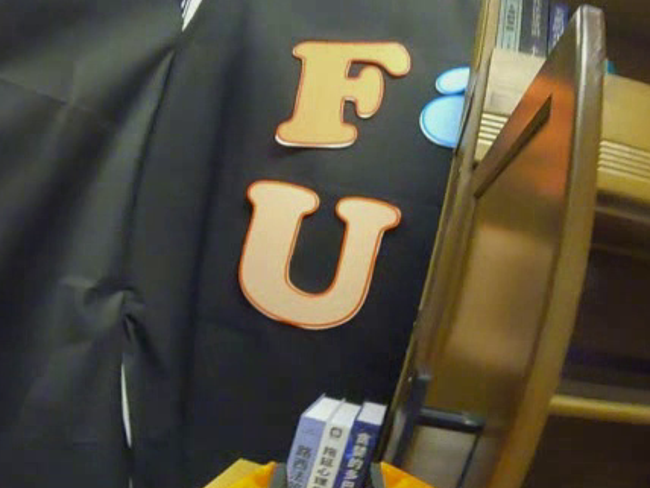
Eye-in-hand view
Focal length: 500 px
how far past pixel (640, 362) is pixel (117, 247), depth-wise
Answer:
27.1 centimeters
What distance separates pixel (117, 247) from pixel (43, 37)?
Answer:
50.7 centimeters
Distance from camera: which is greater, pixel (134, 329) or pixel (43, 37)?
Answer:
pixel (134, 329)
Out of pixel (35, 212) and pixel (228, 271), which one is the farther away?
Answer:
pixel (228, 271)
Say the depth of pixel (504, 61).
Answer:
43.3 centimeters
